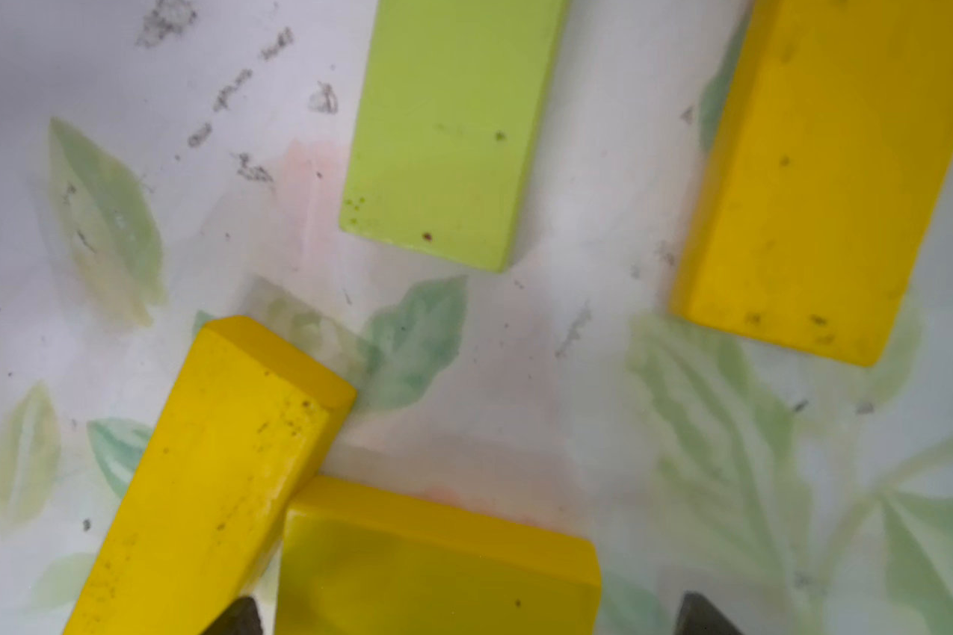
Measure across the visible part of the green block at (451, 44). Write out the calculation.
Real span ~ 3.0 cm
Edges: (374, 27), (553, 68)
Span in the image = sqrt((553 - 374)**2 + (68 - 27)**2) = 184 px
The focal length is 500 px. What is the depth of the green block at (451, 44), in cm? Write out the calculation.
Depth = focal length * real span / span in the image = 500 * 3.0 / 184 = 8.2 cm
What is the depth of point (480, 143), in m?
0.082
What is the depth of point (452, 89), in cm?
8.1
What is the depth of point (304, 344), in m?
0.107
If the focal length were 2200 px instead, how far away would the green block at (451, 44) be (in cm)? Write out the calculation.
Depth = focal length * real span / span in the image = 2200 * 3.0 / 184 = 35.9 cm
